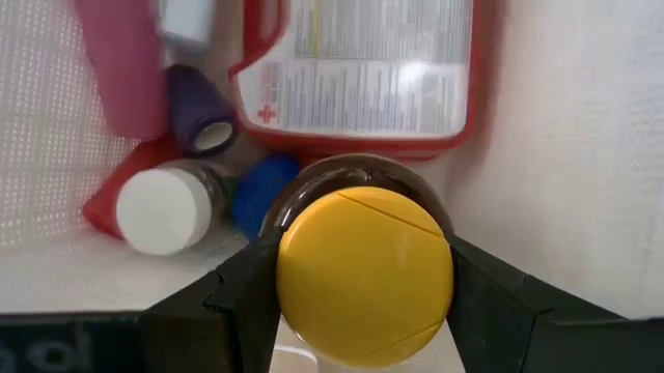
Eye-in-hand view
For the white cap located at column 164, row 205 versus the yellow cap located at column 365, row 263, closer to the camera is the yellow cap.
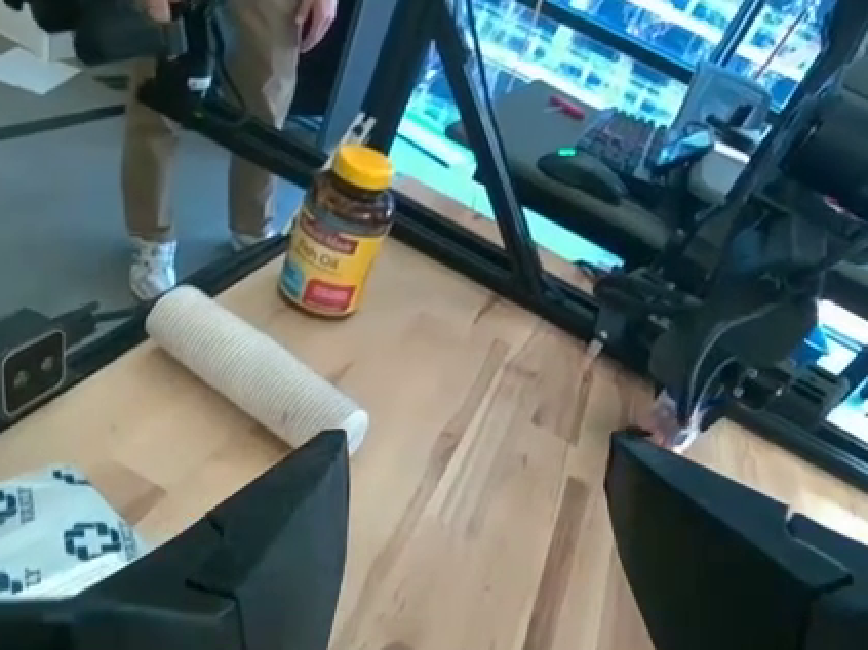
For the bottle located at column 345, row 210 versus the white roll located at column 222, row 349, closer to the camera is the white roll.
